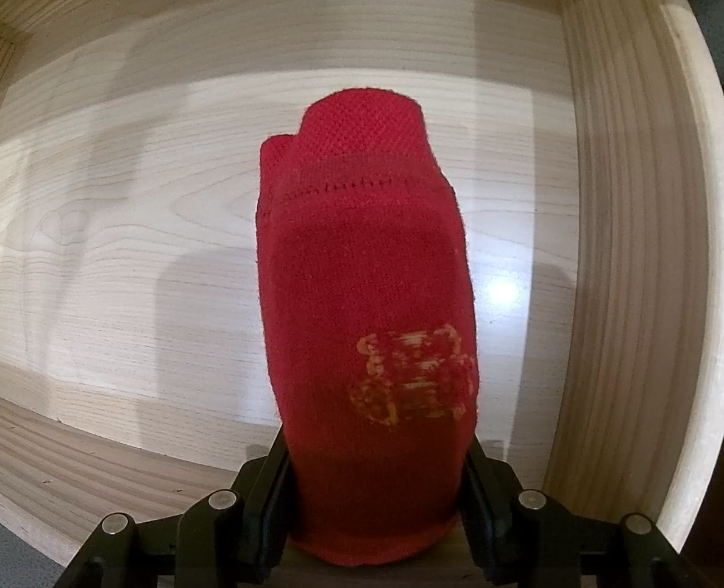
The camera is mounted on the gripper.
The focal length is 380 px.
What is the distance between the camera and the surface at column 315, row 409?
8.3 cm.

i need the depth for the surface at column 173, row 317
16.1 cm.

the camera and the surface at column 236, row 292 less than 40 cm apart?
Yes.

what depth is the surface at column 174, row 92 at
16.1 cm.

